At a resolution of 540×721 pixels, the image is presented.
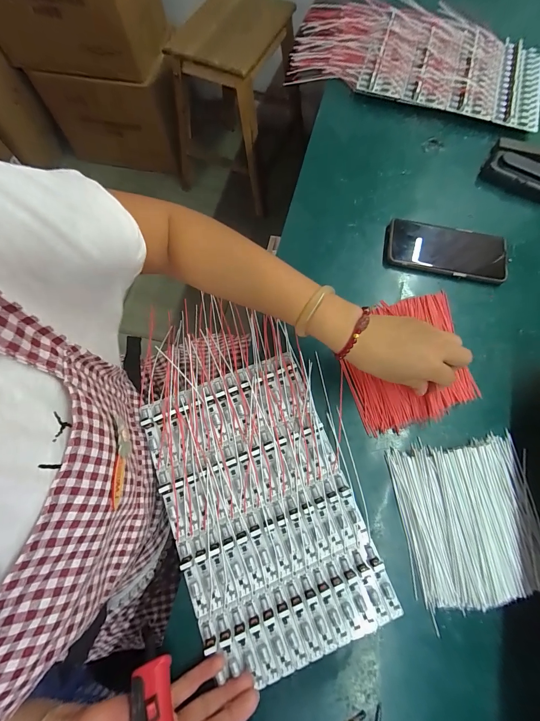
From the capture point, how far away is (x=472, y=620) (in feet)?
1.019

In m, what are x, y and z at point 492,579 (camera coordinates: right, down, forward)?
(0.220, 0.217, 0.304)

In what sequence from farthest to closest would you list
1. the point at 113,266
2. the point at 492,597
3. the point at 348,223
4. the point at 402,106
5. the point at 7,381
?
the point at 402,106, the point at 348,223, the point at 492,597, the point at 113,266, the point at 7,381

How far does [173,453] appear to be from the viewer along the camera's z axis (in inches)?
13.79

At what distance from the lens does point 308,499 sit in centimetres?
33.7

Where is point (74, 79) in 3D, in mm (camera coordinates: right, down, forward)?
(-672, -959, 1074)

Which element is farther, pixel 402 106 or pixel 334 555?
pixel 402 106

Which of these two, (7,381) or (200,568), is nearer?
(7,381)

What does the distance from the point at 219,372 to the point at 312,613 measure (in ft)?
0.885

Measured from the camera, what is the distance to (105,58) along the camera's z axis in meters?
1.005

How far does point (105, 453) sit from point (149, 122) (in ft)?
4.664

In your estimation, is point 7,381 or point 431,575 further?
point 431,575

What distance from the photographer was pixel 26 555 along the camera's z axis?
17.3 centimetres

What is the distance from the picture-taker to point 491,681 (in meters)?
0.304

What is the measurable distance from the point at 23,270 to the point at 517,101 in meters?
0.729

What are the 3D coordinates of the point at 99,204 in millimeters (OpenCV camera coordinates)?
(-134, -122, 245)

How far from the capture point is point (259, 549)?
32.1 cm

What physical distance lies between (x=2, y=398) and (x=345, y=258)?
40.0cm

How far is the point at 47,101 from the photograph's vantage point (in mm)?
1152

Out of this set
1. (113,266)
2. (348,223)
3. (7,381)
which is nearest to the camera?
(7,381)

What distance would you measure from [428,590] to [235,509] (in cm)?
21.3

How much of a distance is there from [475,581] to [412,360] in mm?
226

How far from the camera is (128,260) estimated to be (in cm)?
26.8
